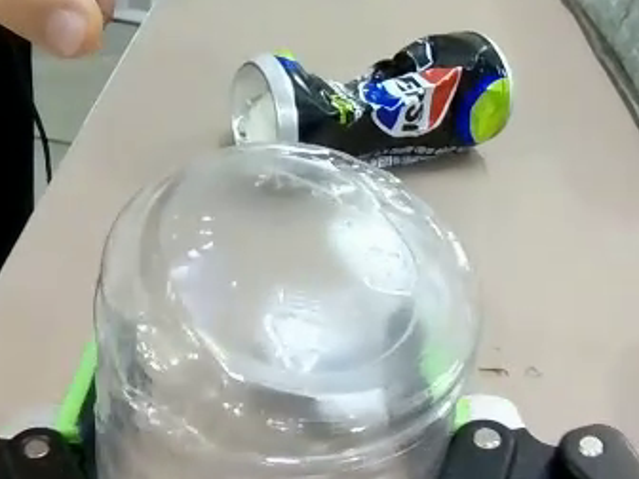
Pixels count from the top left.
Less than 20 cm between the lens and point (478, 147)? Answer yes or no.
=> no
Determine whether the table at (556, 255) is positioned farther from the camera than point (75, 457). Answer yes or no.
=> yes
Which of point (193, 320) and point (295, 6) is the camera farther from? Tell me briefly.
=> Point (295, 6) sits farther back.
Please tell me the depth of point (453, 438) as seen from the camera. In centimetres, please. Tell me briefly.
=> It's roughly 11.3 cm from the lens.
